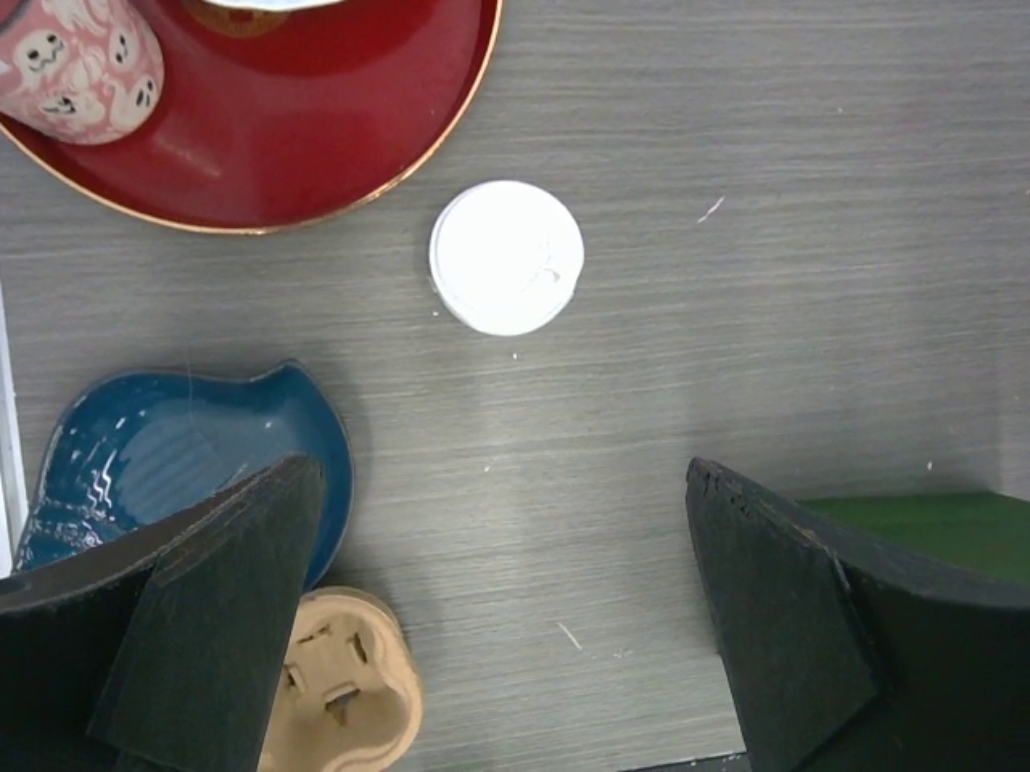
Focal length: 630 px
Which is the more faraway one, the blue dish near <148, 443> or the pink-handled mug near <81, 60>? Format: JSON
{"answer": "blue dish"}
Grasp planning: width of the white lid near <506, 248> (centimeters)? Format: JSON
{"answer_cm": 8.8}
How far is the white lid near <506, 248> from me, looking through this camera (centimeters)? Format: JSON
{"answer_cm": 36.2}
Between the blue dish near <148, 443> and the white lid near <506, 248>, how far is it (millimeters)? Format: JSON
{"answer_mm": 227}
